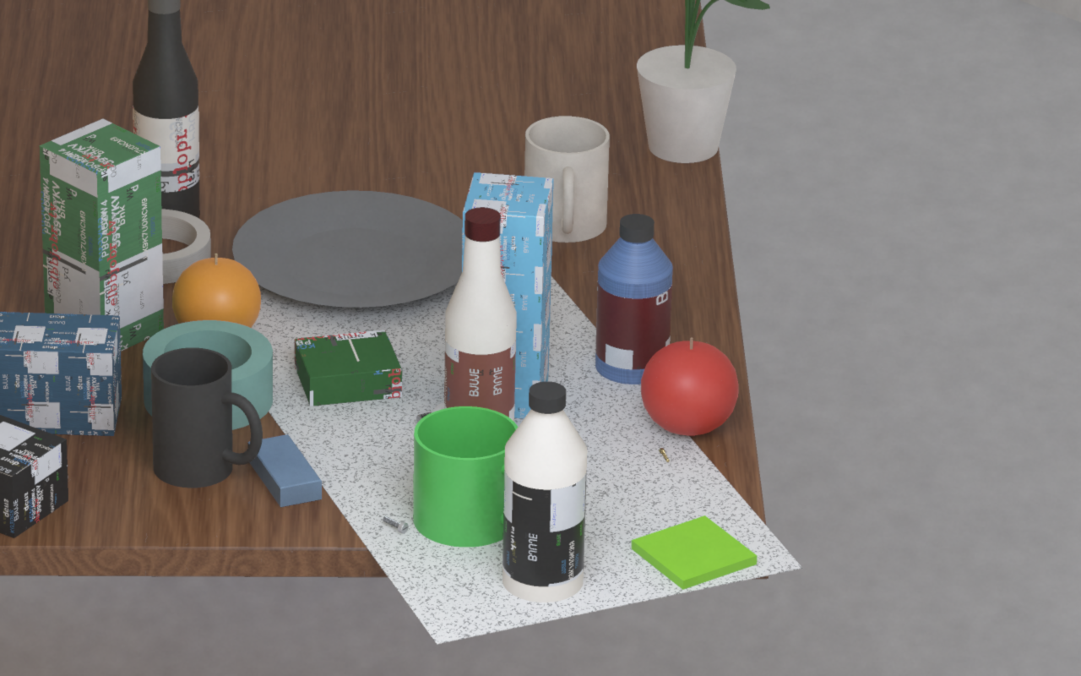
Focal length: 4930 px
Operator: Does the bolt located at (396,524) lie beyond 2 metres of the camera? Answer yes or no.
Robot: yes
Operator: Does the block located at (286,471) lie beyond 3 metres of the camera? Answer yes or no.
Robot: yes
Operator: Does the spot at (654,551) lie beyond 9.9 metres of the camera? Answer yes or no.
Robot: no
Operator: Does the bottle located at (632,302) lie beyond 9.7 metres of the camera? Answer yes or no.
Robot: no
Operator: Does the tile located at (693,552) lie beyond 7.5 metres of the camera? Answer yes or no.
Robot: no
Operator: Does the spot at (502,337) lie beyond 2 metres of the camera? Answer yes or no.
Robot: yes
